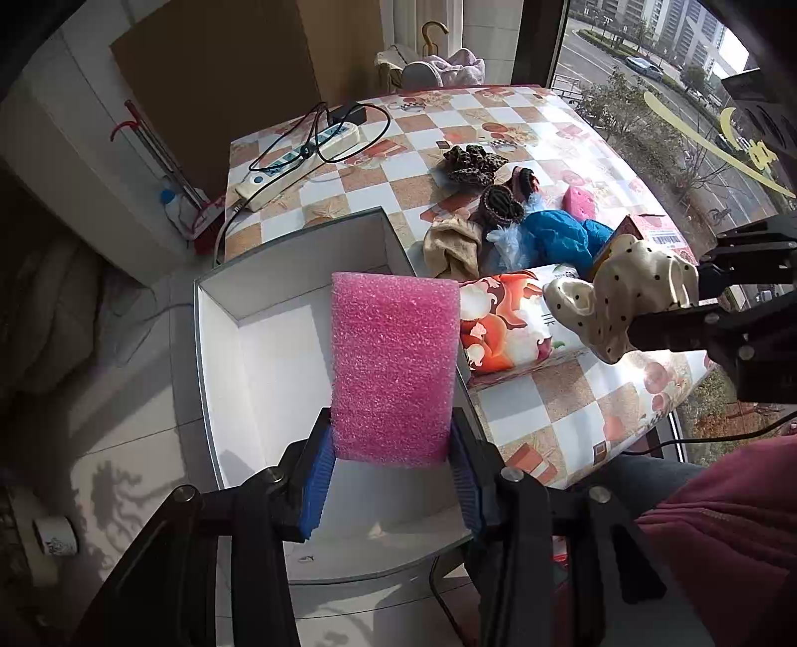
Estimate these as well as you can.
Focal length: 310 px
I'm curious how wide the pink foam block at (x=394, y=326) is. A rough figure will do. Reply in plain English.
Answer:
4 centimeters wide.
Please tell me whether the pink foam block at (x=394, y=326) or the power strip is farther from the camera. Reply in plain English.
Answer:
The more distant is the power strip.
